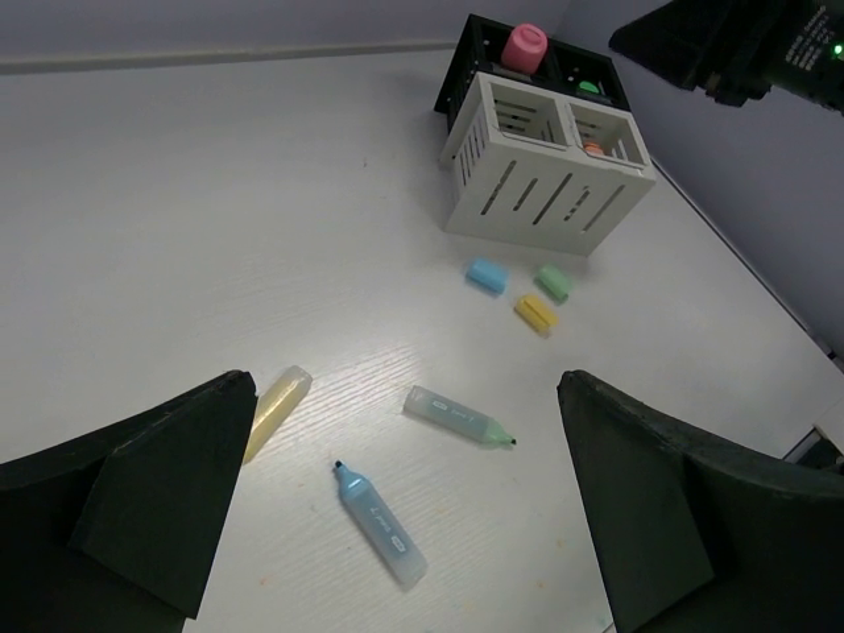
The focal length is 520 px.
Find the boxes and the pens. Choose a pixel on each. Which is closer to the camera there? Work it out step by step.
Boxes: at (547, 177), depth ~ 51.0 cm
Pens: at (383, 524), depth ~ 37.9 cm
Compare the depths: 37.9 < 51.0
Answer: pens
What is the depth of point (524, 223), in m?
0.568
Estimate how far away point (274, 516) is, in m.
0.369
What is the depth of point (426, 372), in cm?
47.0
